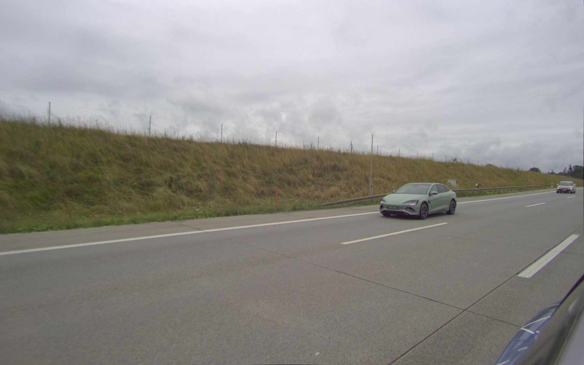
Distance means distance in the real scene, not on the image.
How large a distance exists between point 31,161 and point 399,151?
3601 cm

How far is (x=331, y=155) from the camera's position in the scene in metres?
28.4

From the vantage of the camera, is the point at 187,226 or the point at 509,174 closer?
the point at 187,226

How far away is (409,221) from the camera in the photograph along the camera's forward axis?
37.2 feet

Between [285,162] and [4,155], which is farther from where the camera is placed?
[285,162]

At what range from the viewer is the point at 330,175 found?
25.3 meters

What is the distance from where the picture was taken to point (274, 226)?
10.0 metres

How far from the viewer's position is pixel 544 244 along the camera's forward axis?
23.8 feet

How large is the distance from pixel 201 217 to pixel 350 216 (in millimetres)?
6349

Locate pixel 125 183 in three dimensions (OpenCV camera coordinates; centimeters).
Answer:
(-811, 24, 1506)

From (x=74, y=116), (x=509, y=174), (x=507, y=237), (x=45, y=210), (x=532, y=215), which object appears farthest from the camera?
(x=509, y=174)

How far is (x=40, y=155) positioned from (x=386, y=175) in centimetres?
2736

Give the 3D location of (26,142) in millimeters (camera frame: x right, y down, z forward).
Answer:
(-12324, -1668, 14254)

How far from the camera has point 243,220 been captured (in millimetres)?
11513

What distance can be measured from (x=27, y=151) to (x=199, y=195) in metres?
7.99

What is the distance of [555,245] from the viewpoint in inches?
280

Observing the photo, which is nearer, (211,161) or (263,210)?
(263,210)

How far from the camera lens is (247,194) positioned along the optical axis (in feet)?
60.2

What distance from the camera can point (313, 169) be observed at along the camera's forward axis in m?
24.8

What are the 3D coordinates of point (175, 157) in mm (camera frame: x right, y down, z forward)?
(-6930, -1263, 18505)

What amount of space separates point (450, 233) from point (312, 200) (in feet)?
39.8

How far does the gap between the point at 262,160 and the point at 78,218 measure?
12302 mm

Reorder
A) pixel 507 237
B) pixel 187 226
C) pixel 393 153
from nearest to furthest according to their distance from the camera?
pixel 507 237 < pixel 187 226 < pixel 393 153
